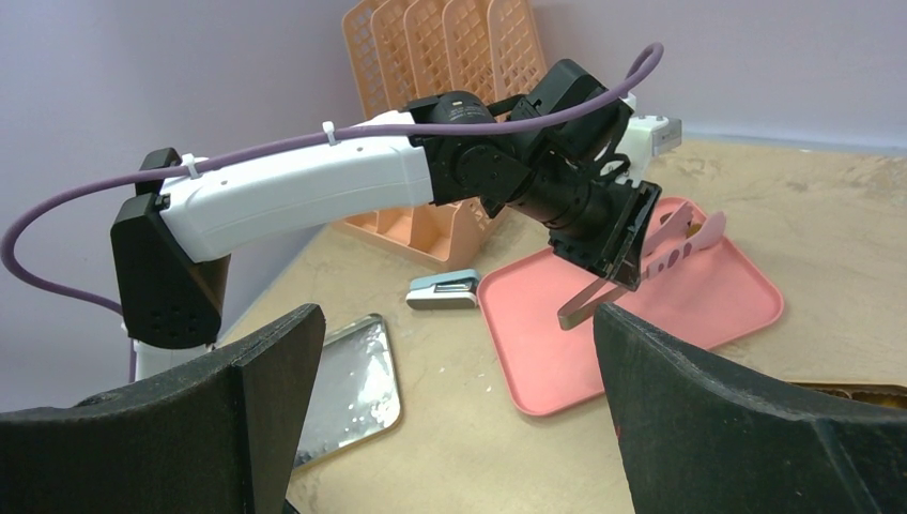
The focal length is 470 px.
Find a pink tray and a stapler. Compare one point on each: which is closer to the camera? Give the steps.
Pink tray: at (712, 300), depth ~ 51.4 cm
Stapler: at (439, 291), depth ~ 63.9 cm
Depths: 51.4 < 63.9
Closer to the camera: pink tray
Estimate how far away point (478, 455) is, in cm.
50.2
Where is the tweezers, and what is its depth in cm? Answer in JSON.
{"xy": [704, 235], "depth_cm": 54.2}
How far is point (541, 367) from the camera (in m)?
0.539
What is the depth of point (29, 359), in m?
0.639
